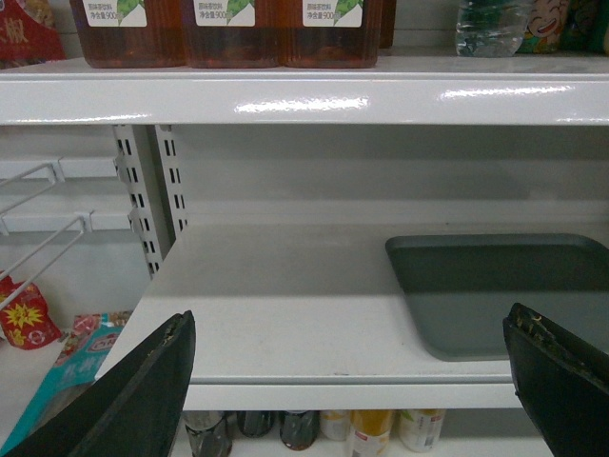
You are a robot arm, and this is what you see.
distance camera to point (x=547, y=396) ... 85 millimeters
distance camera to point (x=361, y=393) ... 394 millimeters
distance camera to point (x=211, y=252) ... 610 millimeters
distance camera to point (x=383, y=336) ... 446 millimeters
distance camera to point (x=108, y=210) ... 650 millimeters
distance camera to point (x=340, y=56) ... 276 millimeters
